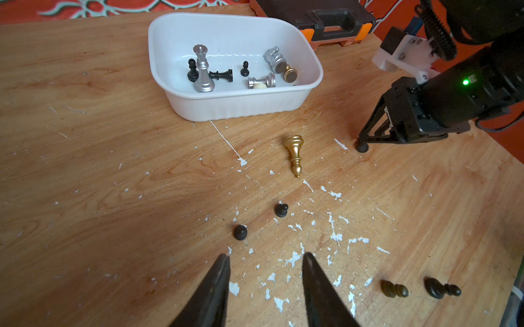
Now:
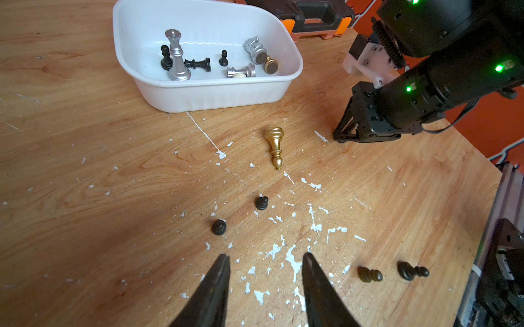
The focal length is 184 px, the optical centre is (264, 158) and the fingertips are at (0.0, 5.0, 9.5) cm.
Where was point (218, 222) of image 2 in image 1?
[240, 228]
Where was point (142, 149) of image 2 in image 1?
[170, 156]
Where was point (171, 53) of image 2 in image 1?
[198, 66]
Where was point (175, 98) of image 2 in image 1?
[201, 108]
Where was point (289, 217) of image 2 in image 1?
[308, 225]
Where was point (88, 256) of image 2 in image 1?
[123, 254]
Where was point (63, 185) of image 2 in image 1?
[103, 188]
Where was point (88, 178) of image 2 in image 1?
[124, 182]
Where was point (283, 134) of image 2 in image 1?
[303, 142]
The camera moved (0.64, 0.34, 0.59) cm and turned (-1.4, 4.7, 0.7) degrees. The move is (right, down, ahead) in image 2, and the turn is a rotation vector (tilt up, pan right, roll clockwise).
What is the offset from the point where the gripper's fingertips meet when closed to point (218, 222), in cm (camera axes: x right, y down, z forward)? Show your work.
Match in image 1: (240, 228)
Lens distortion: small
Without the rotation = (240, 228) rotated by (1.4, -4.7, -0.7) degrees = (226, 224)
Disparity in x = 226 - 218 = 8 px, too small to triangulate
Estimated depth ≈ 20.5 cm
Right of the camera ≈ -5.2 cm
Down from the camera ≈ 6.8 cm
From the fingertips = (right, down, depth) - fingertips = (-5.2, 6.8, 20.5) - (0.0, 5.0, 9.5) = (-5.2, 1.8, 11.0) cm
Between the fingers? no
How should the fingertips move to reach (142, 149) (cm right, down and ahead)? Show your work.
Match in image 1: (170, 156)
Lens distortion: small
Without the rotation = (170, 156) rotated by (1.4, -4.7, -0.7) degrees = (150, 153)
Disparity in x = 150 - 142 = 8 px, too small to triangulate
Estimated depth ≈ 22.7 cm
Right of the camera ≈ -15.2 cm
Down from the camera ≈ -1.0 cm
From the fingertips = (right, down, depth) - fingertips = (-15.2, -1.0, 22.7) - (0.0, 5.0, 9.5) = (-15.2, -6.0, 13.2) cm
Between the fingers? no
